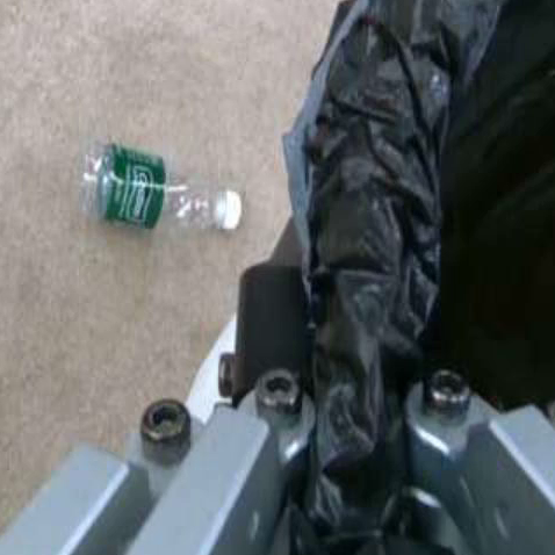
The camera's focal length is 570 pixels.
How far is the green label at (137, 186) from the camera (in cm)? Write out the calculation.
Real size ≈ 5.0 cm
Endpoints: (111, 184), (164, 189)
Size in the image = sqrt((164 - 111)^2 + (189 - 184)^2) = 53 px
Depth = focal length * real size / size in the image = 570 * 5.0 / 53 = 53.8 cm
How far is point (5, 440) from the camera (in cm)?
45.2
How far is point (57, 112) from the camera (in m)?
0.616
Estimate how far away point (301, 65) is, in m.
0.831
